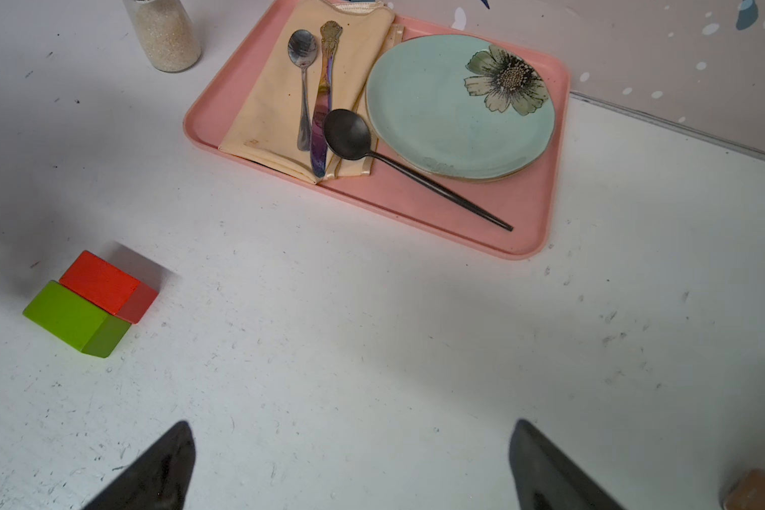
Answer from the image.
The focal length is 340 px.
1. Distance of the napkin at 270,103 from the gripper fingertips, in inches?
13.7in, roughly.
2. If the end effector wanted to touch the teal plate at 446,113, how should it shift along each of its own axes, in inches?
Measured from the fingertips in the end effector's frame, the teal plate at 446,113 lies 3.9in to the right, 1.7in up and 12.9in forward.
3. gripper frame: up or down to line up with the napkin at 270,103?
In gripper coordinates, pointing straight at the napkin at 270,103 requires the gripper to move up.
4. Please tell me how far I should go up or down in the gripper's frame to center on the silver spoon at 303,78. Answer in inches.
Shift 2.9in up.
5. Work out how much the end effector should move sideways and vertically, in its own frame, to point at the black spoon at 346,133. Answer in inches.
It's 0.4in to the left and 1.1in up in the gripper's frame.
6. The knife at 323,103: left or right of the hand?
Left, judging by the image.
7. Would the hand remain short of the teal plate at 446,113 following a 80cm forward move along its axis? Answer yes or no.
No.
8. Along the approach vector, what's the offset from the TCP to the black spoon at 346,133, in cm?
Close to 29.4cm.
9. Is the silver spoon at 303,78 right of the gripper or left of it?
Pretty sure it's left.
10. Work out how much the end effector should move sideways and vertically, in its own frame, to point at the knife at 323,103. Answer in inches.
The in-plane displacement from the gripper axis to the knife at 323,103 amounts to 1.4in to the left and 2.0in up.
